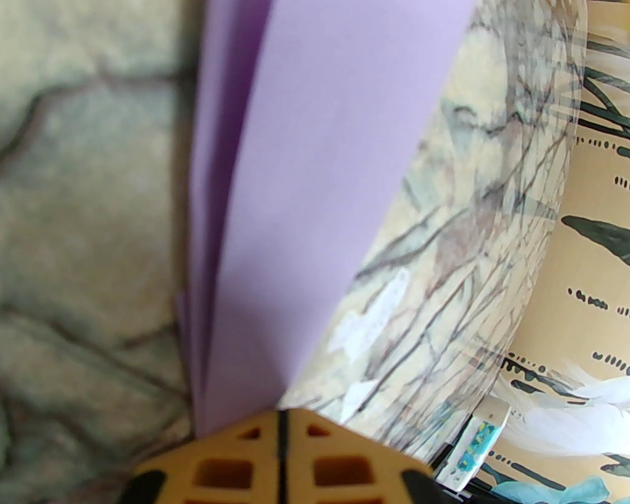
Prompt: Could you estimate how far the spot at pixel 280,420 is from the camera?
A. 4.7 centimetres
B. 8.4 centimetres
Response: B. 8.4 centimetres

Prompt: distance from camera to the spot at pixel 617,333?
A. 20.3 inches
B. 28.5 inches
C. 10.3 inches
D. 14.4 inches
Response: A. 20.3 inches

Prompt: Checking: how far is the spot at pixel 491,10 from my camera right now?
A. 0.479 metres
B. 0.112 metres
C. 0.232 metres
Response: B. 0.112 metres

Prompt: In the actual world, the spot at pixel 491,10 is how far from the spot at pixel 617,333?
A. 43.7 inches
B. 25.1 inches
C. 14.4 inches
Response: B. 25.1 inches

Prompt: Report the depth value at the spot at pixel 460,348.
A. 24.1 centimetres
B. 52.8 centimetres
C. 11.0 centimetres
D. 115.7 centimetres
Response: A. 24.1 centimetres

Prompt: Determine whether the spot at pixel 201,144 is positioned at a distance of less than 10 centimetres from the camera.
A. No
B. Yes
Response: B. Yes

